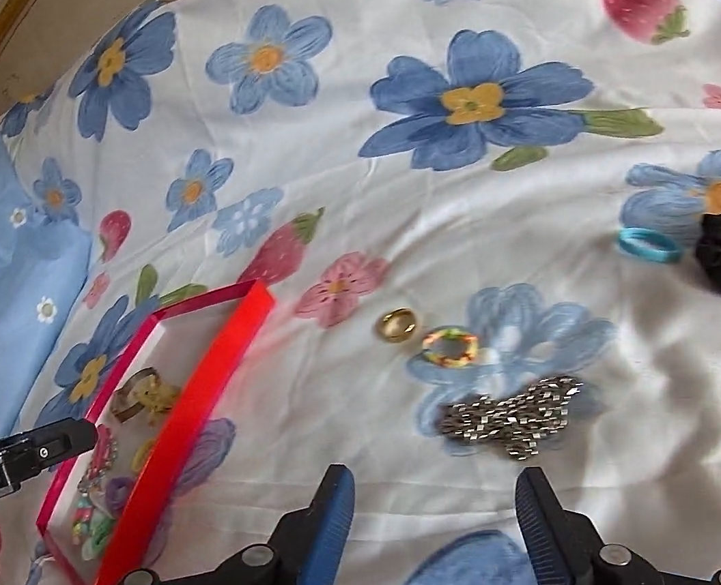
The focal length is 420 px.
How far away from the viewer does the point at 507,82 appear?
444mm

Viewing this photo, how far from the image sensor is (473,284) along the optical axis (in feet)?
0.843

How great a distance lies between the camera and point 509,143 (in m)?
0.389

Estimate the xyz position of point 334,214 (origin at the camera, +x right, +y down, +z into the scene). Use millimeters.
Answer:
(-27, -79, 417)

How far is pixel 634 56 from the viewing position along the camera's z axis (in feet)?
1.278

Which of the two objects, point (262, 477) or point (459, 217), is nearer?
point (262, 477)

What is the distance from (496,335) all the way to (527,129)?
0.907 ft

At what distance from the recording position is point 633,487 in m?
0.124

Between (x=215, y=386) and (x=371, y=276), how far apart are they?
0.144 m

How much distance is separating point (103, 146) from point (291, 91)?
37.8 cm

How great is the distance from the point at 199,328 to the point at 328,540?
365mm

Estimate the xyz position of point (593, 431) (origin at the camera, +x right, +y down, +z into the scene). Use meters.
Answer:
(0.099, 0.057, 0.152)

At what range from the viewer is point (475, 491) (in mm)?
157

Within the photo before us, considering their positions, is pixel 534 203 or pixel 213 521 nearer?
pixel 213 521

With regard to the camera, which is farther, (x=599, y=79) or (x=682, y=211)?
(x=599, y=79)

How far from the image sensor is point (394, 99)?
51.8 centimetres

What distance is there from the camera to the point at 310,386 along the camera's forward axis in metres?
0.259
